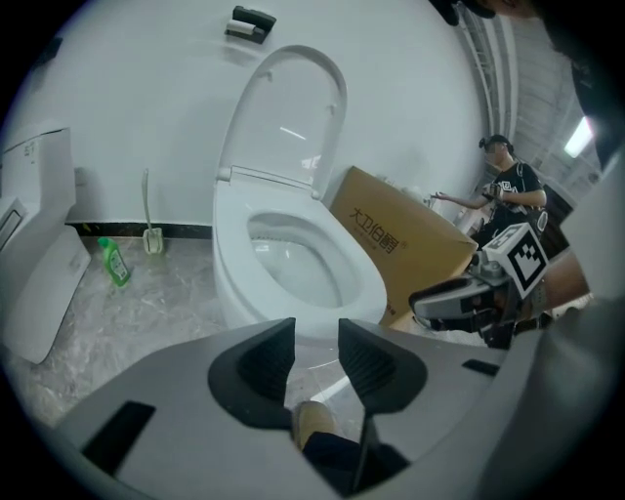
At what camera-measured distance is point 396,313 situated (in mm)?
605

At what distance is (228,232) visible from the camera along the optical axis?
0.24 meters

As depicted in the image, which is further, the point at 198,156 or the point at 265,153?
the point at 198,156

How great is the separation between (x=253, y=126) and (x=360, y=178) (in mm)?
634

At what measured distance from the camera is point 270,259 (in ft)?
1.69

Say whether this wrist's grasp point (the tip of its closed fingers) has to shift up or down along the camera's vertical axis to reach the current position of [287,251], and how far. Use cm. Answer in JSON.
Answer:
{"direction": "up", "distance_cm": 4.7}

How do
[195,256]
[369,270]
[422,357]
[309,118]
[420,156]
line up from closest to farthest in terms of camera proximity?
[422,357]
[369,270]
[309,118]
[195,256]
[420,156]

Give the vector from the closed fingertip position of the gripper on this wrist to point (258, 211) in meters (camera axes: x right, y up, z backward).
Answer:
(-0.154, 0.152, -0.250)

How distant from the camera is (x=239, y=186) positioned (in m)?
0.39

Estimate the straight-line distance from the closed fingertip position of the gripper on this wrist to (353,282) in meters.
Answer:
0.22

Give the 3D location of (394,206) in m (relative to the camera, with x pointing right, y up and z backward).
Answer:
(0.369, 0.203, -0.629)

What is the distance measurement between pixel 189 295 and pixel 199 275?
0.11 metres

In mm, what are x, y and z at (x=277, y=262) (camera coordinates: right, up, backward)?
(-136, -46, -527)

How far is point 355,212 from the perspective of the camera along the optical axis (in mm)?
816

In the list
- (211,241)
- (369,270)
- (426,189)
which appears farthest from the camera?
(426,189)

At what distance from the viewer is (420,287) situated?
1.725ft

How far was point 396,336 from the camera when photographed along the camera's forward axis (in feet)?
0.23

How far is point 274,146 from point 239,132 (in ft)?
0.40

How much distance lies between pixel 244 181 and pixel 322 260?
0.35 metres

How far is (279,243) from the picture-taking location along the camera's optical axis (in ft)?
1.72

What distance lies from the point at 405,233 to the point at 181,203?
1076mm

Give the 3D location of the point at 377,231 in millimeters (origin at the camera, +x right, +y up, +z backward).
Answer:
(310, 89, -700)

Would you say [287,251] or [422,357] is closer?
[422,357]

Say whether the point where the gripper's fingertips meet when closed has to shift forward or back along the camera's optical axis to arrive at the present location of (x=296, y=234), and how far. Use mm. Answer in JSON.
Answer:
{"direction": "forward", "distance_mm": 395}

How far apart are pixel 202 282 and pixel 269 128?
67.2 cm

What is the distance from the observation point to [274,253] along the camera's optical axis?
52.1cm

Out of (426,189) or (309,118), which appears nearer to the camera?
(309,118)
